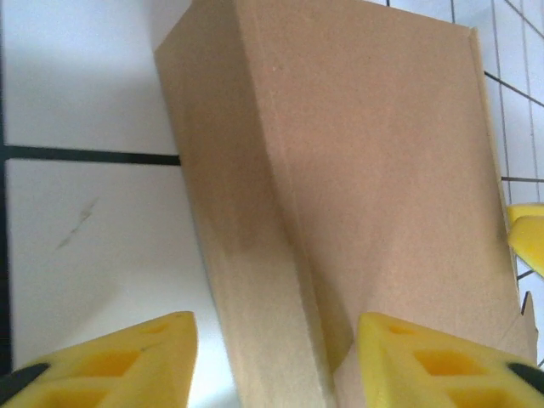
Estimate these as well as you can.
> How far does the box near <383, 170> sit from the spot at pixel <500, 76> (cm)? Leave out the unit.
33
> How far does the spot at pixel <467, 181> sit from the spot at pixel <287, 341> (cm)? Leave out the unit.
11
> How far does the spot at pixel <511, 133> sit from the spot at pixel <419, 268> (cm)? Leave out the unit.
32
